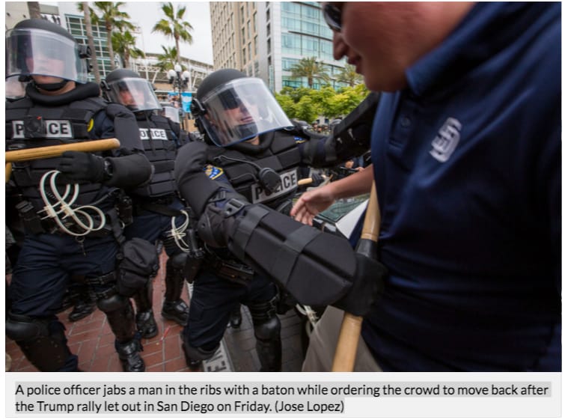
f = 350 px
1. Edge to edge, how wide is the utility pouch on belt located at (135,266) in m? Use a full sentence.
The true width of the utility pouch on belt located at (135,266) is 0.19 m.
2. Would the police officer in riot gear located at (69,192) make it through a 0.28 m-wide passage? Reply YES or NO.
NO.
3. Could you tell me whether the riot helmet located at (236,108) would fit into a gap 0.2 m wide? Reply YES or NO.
NO.
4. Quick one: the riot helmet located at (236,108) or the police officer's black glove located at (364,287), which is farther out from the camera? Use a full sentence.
Of the police officer's black glove located at (364,287) and the riot helmet located at (236,108), the one sitting further away is the riot helmet.
